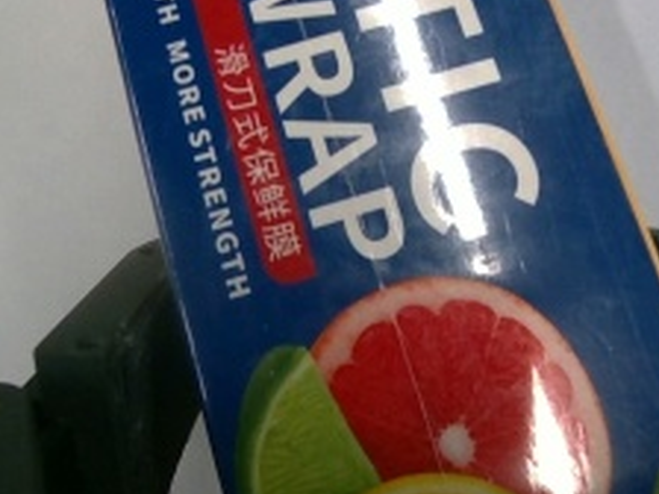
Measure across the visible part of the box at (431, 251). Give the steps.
Physical span ≈ 5.1 cm
Endpoints: (183, 311), (632, 203)
Span in pixels = √((632 − 183)² + (311 − 203)²) = 462 px
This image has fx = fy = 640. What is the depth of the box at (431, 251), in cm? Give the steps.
Depth = focal length × physical span ÷ span in pixels = 640 × 5.1 ÷ 462 = 7.1 cm
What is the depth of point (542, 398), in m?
0.067
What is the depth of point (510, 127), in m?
0.072
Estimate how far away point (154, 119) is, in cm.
7.3
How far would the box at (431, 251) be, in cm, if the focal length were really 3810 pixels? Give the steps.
Depth = focal length × physical span ÷ span in pixels = 3810 × 5.1 ÷ 462 = 42.1 cm
